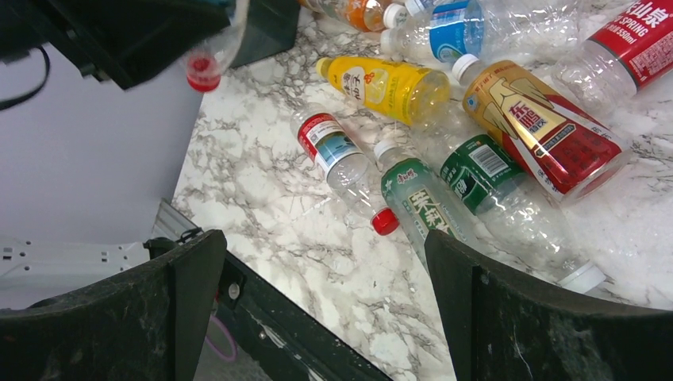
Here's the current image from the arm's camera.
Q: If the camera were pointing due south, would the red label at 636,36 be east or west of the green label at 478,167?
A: west
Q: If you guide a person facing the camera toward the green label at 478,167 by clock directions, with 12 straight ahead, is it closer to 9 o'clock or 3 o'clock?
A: 9 o'clock
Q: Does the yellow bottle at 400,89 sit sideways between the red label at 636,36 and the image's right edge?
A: no
